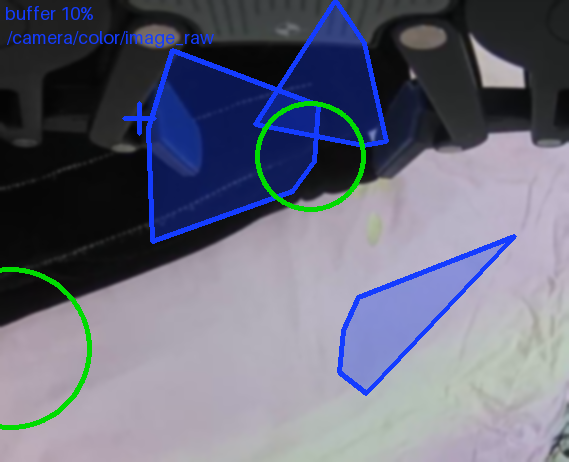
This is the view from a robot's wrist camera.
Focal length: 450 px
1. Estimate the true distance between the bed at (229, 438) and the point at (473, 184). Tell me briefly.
Roughly 30.4 cm.
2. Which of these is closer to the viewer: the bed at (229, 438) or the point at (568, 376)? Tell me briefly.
The bed at (229, 438) is closer to the camera.
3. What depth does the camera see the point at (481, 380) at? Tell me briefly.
About 52.7 cm from the camera.
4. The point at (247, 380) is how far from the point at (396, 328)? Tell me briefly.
Just about 14.6 cm.
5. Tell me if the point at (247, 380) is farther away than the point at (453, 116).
Yes.
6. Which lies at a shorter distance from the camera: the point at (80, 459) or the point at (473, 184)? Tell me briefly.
The point at (80, 459) is closer.
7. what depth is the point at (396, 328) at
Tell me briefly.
Around 39.7 cm.
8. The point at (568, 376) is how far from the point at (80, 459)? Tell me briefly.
73.2 cm
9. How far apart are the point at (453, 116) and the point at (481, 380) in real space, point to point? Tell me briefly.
Around 53.9 cm, point to point.
